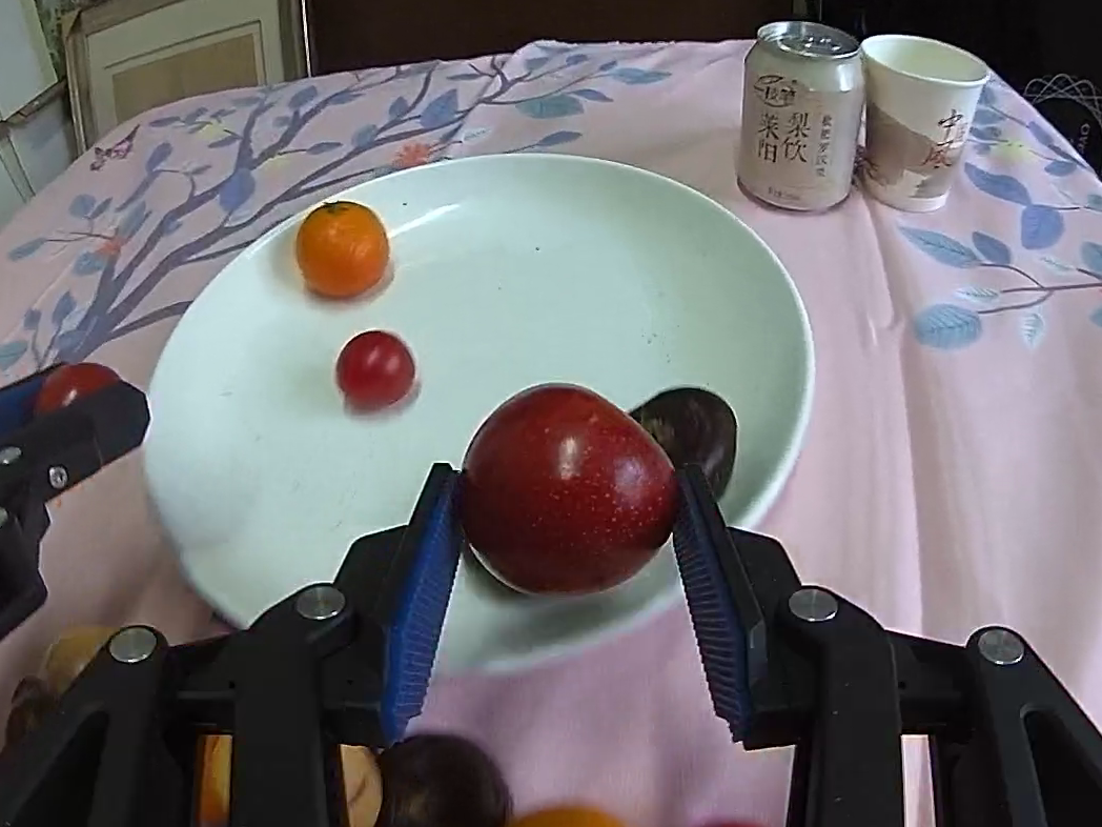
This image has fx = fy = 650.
To guide a person at the camera from the dark red apple to the paper cup, do I say go left or right? -> right
Were the two exactly the same model, which would appear tinier in this gripper's view, the paper cup or the dark red apple? -> the paper cup
A tight bounding box around the dark red apple must grow to also include the paper cup. Which side edge has to be pushed outward, the right or left one? -> right
Would a stick that only spans the distance from the camera to the dark red apple be long enough to touch the paper cup from the camera? -> no
